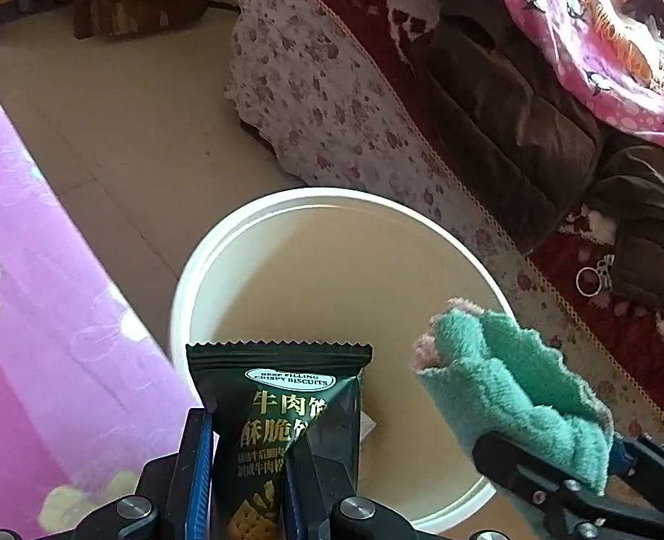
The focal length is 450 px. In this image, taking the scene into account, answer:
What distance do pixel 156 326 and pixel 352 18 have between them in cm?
53.2

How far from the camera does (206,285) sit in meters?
0.294

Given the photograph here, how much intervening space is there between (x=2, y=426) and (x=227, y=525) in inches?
3.48

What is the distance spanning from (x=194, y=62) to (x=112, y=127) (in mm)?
376

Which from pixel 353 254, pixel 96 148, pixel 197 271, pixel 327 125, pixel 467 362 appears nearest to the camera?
pixel 467 362

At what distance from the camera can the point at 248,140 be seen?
3.087 ft

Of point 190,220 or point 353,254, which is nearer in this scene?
point 353,254

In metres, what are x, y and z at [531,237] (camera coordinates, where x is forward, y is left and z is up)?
(0.494, -0.239, 0.043)

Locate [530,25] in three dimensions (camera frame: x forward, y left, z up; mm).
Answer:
(430, -245, 285)

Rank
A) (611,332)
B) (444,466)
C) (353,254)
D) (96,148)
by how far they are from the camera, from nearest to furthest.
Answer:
(444,466)
(353,254)
(611,332)
(96,148)

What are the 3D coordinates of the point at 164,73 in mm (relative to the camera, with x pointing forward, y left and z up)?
(1038, 411, 529)

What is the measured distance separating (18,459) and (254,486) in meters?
0.085

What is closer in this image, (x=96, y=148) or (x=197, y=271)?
(x=197, y=271)

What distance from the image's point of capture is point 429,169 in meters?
0.603

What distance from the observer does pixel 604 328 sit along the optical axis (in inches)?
18.36

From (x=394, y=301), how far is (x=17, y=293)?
339 mm

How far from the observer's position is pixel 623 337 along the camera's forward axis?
45.3 centimetres

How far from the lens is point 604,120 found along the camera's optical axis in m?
0.466

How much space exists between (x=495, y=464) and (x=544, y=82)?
1.587 feet

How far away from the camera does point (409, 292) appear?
0.413 meters

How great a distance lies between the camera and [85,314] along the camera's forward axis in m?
0.149

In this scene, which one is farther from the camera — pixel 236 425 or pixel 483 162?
pixel 483 162

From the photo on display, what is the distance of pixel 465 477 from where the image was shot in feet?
0.965
